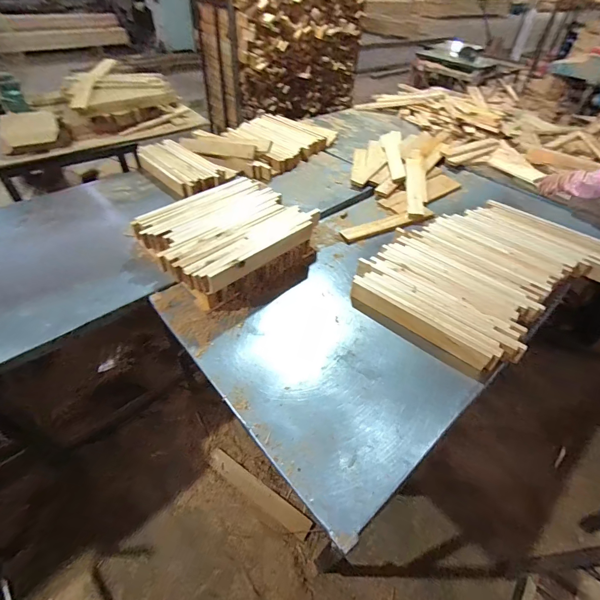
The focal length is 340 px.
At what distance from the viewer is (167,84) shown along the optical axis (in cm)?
226.0

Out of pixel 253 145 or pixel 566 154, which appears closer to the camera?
pixel 253 145

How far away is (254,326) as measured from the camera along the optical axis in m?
1.089

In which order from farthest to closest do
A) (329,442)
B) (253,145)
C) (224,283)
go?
(253,145) → (224,283) → (329,442)

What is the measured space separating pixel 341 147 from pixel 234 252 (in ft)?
4.744

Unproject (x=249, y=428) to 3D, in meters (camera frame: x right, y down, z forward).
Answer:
(-0.128, 0.323, 0.851)

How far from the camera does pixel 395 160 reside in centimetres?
184.4

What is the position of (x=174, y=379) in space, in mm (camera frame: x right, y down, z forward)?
(-558, 352, 1510)

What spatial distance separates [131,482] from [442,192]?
6.358ft

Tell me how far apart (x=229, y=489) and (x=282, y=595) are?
377mm

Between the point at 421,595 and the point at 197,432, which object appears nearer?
the point at 421,595

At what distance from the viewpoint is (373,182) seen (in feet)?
5.710

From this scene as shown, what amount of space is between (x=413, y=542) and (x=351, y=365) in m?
0.749

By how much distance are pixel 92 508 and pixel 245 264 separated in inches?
44.10

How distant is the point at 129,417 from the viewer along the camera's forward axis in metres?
1.412

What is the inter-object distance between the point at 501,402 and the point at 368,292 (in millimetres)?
1209

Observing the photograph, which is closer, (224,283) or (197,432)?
(224,283)

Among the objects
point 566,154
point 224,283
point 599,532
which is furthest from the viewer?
point 566,154

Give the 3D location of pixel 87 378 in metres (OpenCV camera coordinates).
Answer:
(-0.999, 0.370, 1.597)

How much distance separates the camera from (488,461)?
4.861 ft

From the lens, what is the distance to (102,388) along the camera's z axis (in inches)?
59.23

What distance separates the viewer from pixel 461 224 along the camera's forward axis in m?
1.445

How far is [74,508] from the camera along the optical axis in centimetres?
126.5
